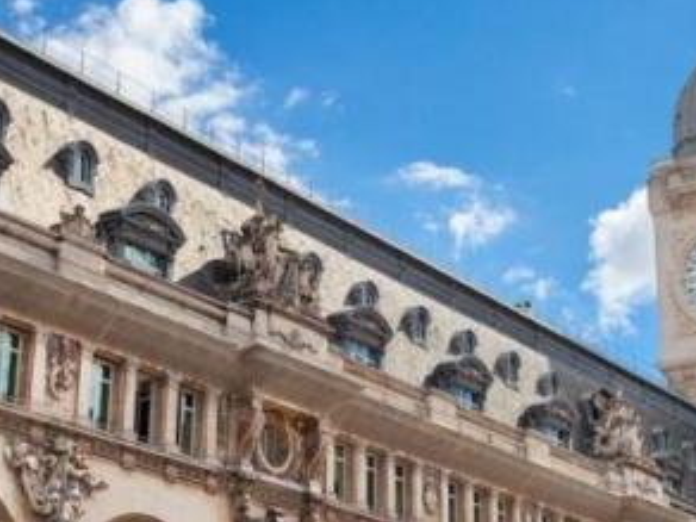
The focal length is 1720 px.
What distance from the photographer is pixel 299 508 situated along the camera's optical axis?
53637 millimetres

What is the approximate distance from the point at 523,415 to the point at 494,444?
625 centimetres

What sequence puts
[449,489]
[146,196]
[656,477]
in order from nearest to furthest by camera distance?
[146,196] → [449,489] → [656,477]

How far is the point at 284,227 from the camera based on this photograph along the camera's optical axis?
61103 mm

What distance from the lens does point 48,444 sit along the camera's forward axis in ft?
148

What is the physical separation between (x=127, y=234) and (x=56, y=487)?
350 inches

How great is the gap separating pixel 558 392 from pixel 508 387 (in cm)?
512

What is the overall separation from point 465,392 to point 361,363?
841 cm

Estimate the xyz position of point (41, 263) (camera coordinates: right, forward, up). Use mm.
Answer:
(-8125, 45628, -64)

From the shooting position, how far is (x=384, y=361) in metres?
62.3

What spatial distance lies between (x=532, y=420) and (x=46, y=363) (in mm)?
29719

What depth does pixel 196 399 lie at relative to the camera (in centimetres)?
5133

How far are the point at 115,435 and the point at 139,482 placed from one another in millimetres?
1629

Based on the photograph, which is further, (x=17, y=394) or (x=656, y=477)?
(x=656, y=477)

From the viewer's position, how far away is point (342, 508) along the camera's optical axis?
2183 inches

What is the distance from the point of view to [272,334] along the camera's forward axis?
53074mm

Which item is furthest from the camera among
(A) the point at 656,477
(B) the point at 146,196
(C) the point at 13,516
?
(A) the point at 656,477

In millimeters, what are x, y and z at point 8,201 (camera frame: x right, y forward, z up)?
(-9331, 47257, 1636)

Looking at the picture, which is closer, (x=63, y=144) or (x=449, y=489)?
(x=63, y=144)

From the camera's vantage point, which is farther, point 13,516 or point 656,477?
point 656,477

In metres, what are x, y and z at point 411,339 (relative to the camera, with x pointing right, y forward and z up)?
(2.40, 65.43, -3.00)

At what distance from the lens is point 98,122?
5340 centimetres

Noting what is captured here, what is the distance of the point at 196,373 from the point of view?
5102 centimetres
